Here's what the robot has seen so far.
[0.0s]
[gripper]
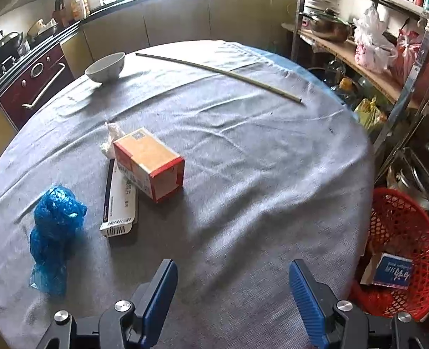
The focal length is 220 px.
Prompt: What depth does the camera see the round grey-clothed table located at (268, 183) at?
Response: 26.8 centimeters.

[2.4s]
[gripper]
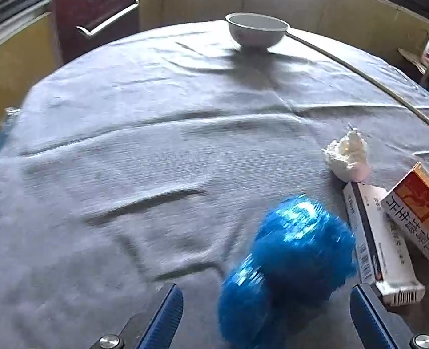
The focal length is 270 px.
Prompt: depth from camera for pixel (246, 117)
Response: 32.2 centimeters.

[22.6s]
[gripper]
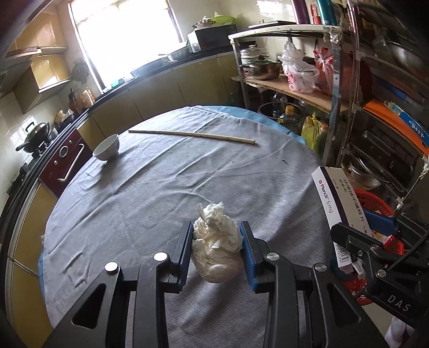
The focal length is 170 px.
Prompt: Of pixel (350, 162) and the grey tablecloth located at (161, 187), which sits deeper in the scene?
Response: Pixel (350, 162).

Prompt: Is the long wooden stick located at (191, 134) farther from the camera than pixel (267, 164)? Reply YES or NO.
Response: YES.

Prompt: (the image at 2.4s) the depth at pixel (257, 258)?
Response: 15.1 centimeters.

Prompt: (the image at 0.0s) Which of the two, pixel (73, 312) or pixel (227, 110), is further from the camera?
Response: Pixel (227, 110).

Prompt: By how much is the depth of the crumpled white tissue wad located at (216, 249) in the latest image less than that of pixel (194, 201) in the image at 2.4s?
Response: 13.7 centimeters.

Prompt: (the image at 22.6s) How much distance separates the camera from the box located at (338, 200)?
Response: 12.2 centimeters.

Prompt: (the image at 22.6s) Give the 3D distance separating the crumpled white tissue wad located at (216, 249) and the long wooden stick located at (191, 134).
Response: 39.3 centimeters.

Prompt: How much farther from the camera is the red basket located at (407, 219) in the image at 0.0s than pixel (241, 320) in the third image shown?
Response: 15.1 centimeters.

